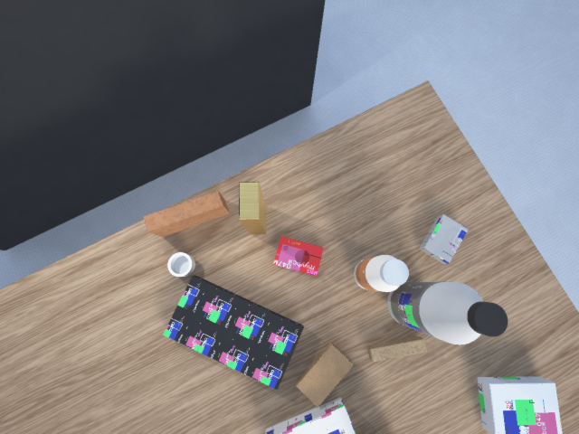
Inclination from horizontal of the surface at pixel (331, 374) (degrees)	0
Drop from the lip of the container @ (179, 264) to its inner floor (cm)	1.5
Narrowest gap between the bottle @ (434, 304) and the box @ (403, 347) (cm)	1.4
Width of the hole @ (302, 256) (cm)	2.2
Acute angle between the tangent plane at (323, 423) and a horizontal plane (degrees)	0
